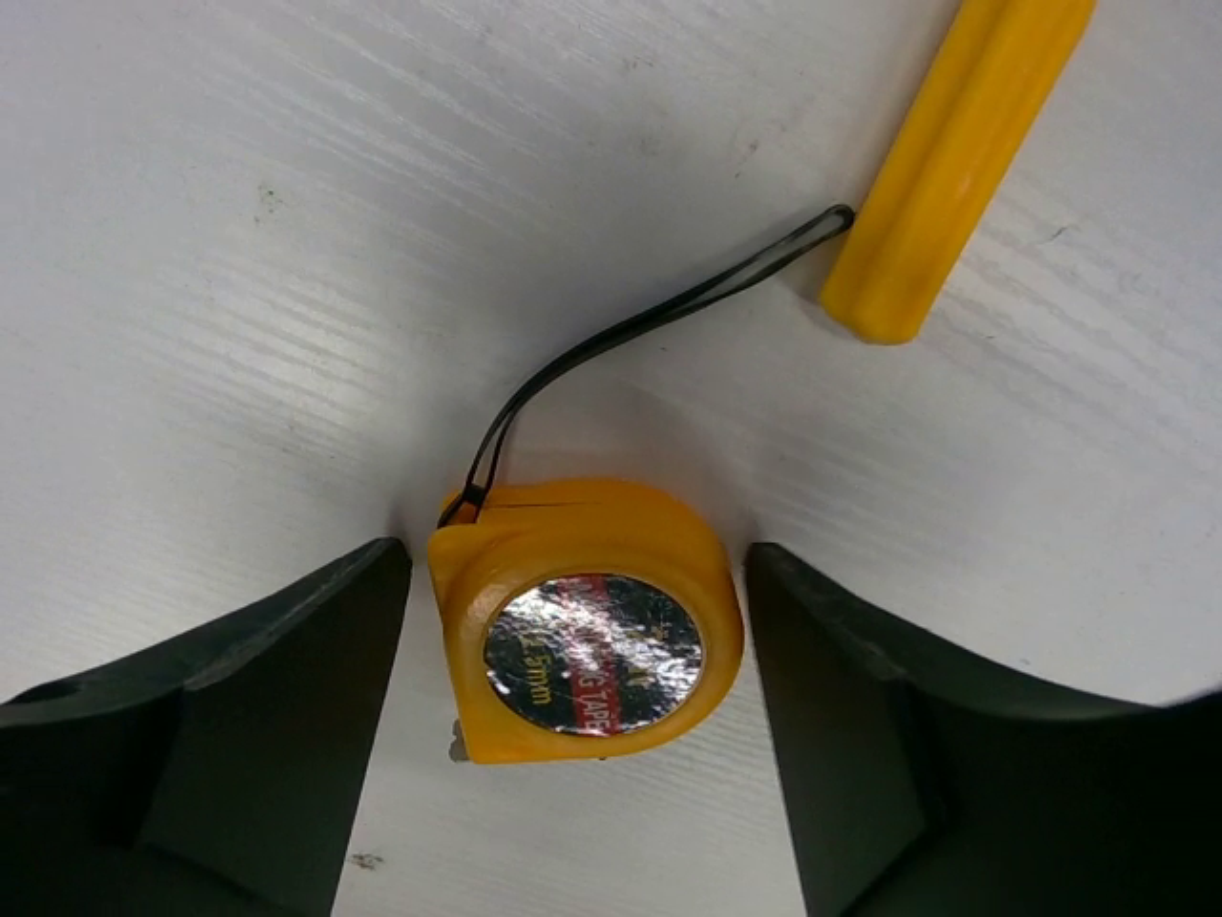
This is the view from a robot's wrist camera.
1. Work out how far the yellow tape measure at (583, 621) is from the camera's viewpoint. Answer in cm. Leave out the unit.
13.0
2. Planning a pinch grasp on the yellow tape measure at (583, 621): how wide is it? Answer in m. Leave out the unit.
0.052
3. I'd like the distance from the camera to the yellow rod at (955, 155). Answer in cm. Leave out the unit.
10.3
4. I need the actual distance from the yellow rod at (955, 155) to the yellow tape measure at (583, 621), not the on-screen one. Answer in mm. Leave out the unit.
92
